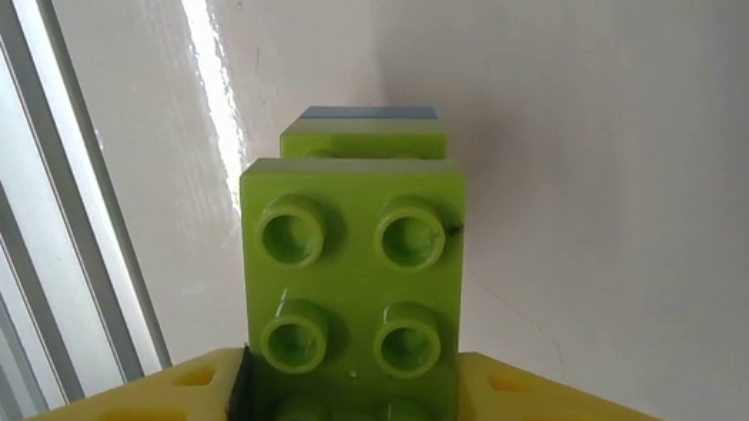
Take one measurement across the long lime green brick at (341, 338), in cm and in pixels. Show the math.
Real span ≈ 3.1 cm
Edges: (250, 338), (457, 338)
Span in pixels = 457 − 250 = 207 px
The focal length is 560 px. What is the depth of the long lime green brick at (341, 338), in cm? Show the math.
Depth = focal length × real span ÷ span in pixels = 560 × 3.1 ÷ 207 = 8.4 cm
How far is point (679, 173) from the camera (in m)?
0.17
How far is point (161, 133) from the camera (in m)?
0.19
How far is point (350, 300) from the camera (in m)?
0.08
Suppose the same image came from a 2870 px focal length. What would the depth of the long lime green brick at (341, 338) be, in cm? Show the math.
Depth = focal length × real span ÷ span in pixels = 2870 × 3.1 ÷ 207 = 43.0 cm
